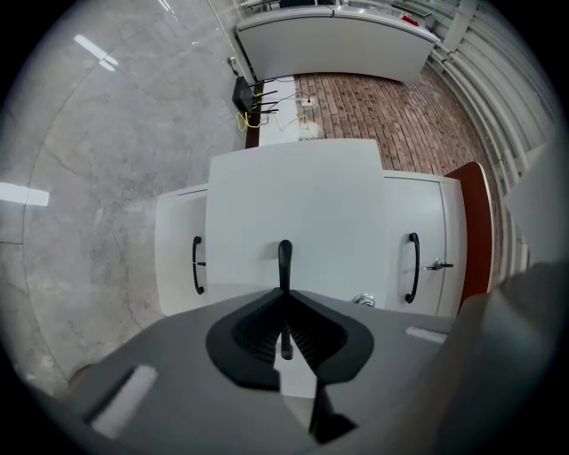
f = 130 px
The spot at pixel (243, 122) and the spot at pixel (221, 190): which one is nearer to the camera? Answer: The spot at pixel (221, 190)
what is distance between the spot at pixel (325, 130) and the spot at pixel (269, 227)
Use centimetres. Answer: 95.1 cm
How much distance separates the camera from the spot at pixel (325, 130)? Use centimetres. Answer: 76.5 cm
